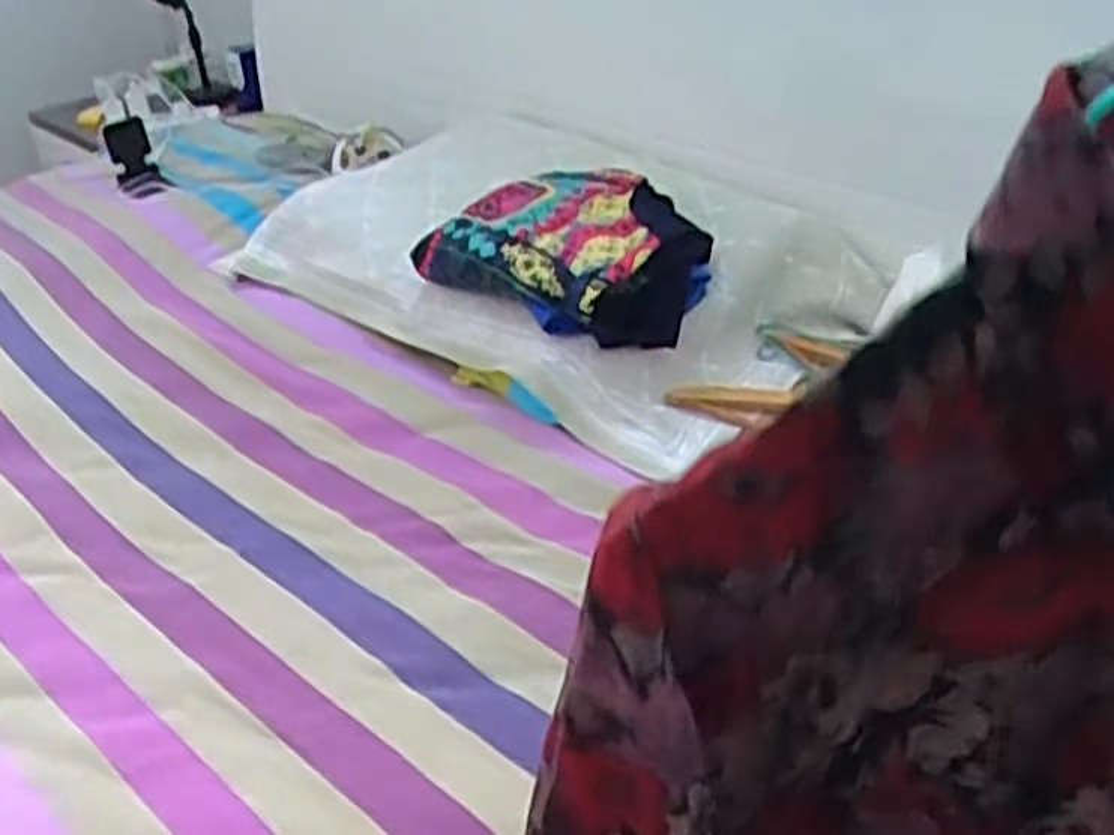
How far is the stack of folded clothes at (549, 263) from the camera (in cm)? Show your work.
Edges: (422, 237), (675, 344)
Physical size ~ 28.7 cm
Apparent size = sqrt((675 - 422)**2 + (344 - 237)**2) = 275 px
Focal length ~ 1050 px
Distance = focal length * physical size / apparent size = 1050 * 28.7 / 275 = 109.6 cm
